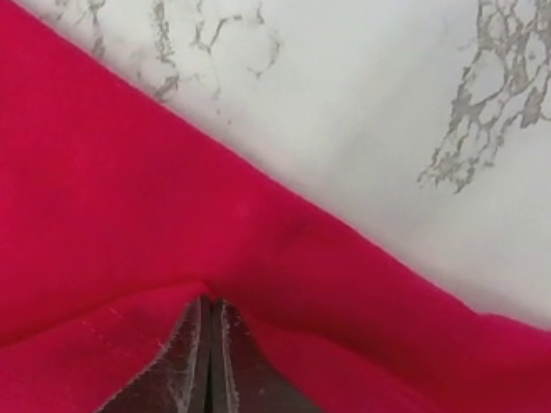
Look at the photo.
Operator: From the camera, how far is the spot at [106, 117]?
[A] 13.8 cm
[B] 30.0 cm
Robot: [A]
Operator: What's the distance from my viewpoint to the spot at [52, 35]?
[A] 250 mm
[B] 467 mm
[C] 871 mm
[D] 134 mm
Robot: [D]
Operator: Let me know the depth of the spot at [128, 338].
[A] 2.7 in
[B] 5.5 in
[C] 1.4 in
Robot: [B]
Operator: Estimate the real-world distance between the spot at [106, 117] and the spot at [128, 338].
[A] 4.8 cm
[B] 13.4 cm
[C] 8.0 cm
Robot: [A]
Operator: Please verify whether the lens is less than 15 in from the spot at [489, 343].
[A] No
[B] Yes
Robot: [B]
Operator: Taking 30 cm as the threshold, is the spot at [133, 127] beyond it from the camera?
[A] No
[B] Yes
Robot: [A]
